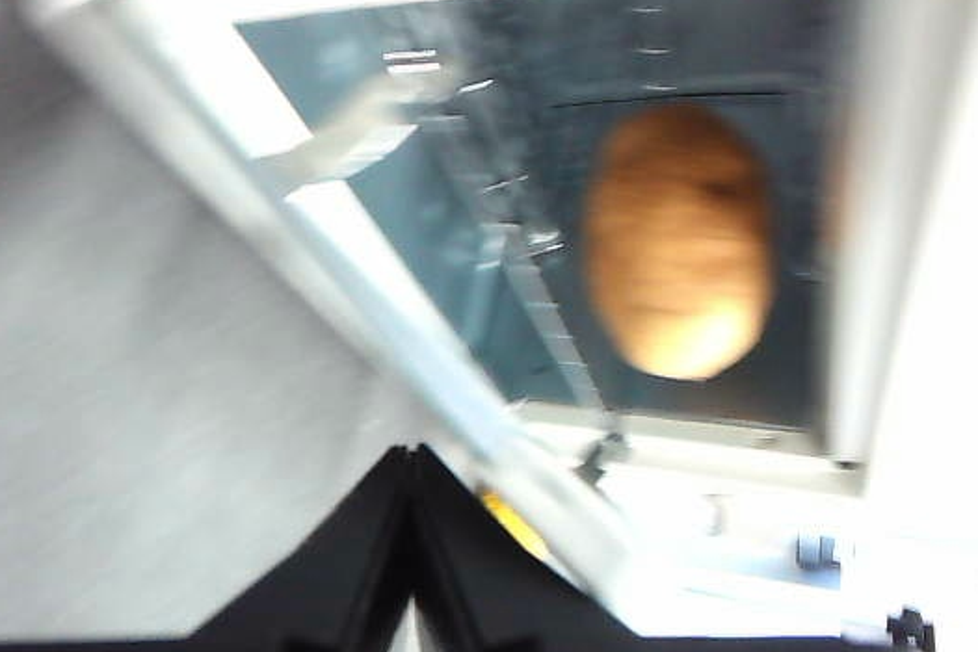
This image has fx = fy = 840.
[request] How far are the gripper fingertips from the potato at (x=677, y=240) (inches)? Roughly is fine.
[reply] The potato at (x=677, y=240) is 6 inches away.
